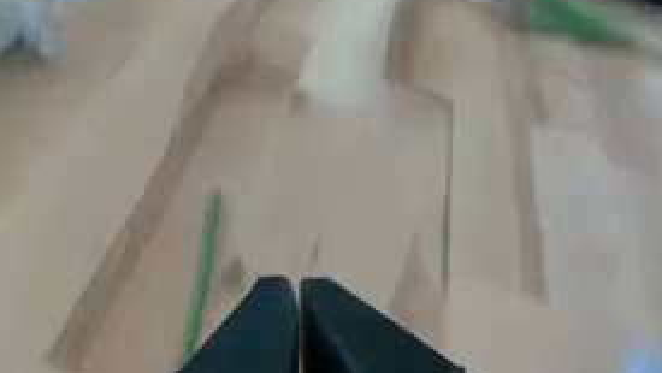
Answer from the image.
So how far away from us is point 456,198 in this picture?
385 mm.

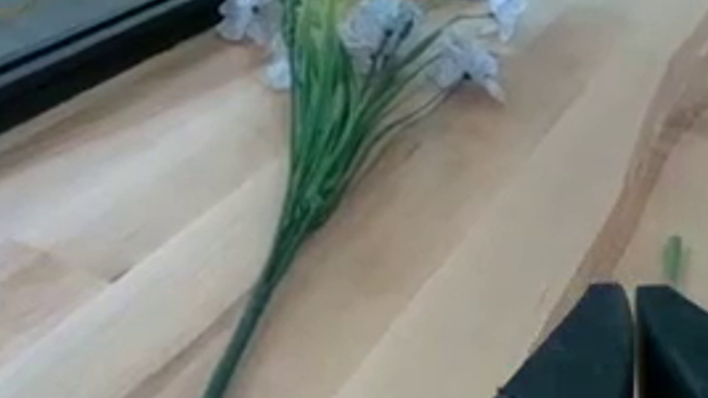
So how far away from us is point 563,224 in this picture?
332 mm.

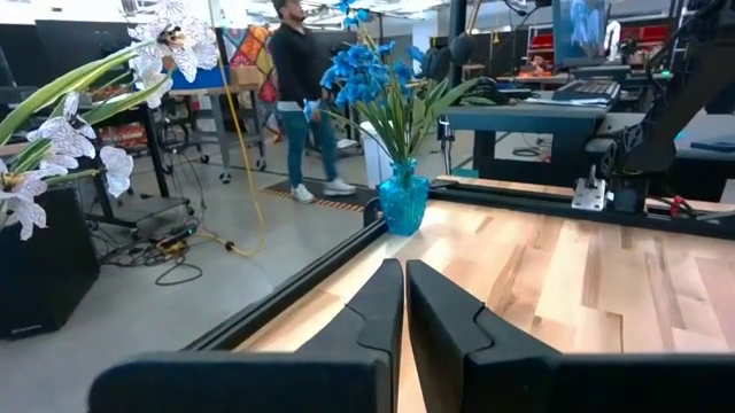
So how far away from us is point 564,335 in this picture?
398 mm.

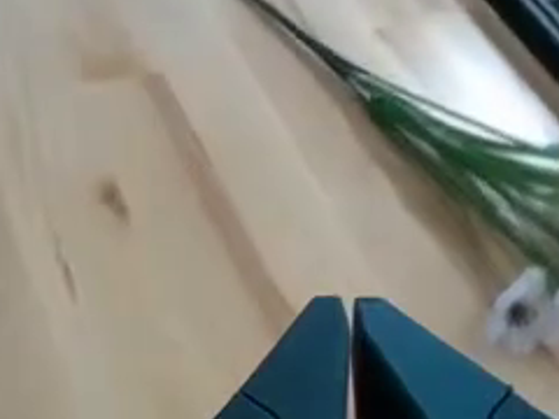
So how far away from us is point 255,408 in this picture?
71 mm.

